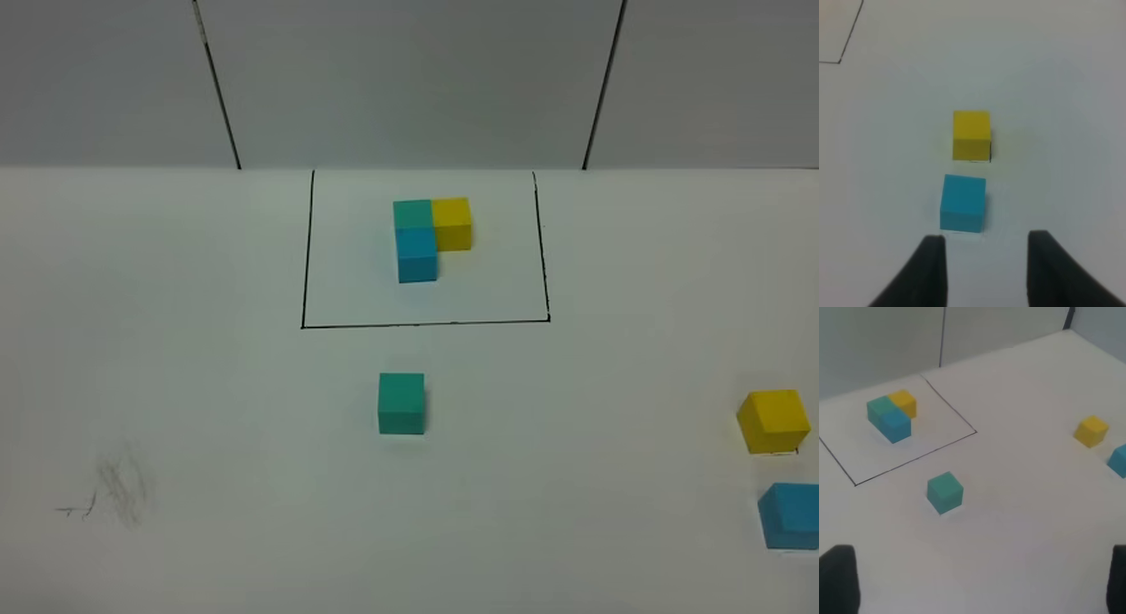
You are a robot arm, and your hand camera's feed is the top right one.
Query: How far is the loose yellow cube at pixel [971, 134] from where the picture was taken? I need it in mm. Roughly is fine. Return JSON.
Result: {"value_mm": 414}
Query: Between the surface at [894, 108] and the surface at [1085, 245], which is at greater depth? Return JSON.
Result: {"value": "surface at [894, 108]"}
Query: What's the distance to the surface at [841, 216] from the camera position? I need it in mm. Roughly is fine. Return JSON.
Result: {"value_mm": 383}
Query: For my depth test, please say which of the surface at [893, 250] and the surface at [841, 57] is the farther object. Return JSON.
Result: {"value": "surface at [841, 57]"}
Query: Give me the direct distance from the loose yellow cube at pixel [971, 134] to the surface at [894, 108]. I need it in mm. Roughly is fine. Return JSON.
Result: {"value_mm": 119}
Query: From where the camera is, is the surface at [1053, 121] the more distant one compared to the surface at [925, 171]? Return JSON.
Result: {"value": true}
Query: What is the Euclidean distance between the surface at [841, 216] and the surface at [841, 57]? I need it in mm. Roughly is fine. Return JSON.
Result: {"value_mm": 244}
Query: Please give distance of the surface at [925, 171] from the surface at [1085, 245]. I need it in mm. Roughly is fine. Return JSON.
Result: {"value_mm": 182}
